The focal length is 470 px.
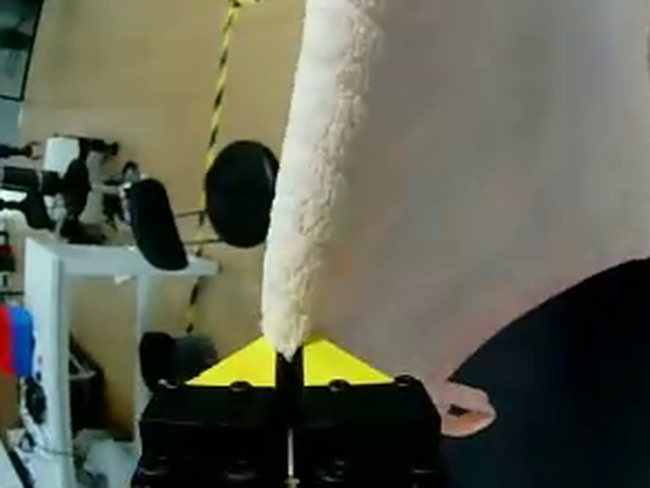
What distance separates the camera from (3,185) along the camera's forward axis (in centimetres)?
203.0

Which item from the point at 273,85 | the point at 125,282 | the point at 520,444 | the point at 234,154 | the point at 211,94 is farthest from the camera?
the point at 125,282

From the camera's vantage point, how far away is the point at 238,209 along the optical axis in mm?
1260

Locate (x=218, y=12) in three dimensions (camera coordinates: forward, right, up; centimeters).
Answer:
(185.0, -46.4, 101.2)

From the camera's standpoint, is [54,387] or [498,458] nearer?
[498,458]

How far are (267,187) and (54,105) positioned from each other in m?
2.790

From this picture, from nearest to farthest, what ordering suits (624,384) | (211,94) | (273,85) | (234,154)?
(624,384)
(234,154)
(273,85)
(211,94)

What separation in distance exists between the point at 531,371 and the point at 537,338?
0.035 m

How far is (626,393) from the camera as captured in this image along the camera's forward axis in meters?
0.372

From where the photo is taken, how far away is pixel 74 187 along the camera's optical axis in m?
2.131

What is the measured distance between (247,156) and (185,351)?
0.893m

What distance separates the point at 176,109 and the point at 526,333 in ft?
6.438

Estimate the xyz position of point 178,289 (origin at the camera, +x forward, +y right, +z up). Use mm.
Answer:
(1995, -633, -214)

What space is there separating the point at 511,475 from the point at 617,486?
120 millimetres

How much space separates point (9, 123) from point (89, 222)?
2.113m

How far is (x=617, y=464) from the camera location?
1.202 ft

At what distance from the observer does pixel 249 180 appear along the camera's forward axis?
1.233 meters

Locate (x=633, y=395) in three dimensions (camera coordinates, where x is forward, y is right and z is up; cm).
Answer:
(36.8, 29.6, -16.1)

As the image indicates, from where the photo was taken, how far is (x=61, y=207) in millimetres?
2174

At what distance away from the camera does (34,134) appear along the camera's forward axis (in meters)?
3.345

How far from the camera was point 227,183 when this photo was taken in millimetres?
1279

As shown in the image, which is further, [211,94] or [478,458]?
[211,94]

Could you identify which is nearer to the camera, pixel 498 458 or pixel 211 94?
pixel 498 458
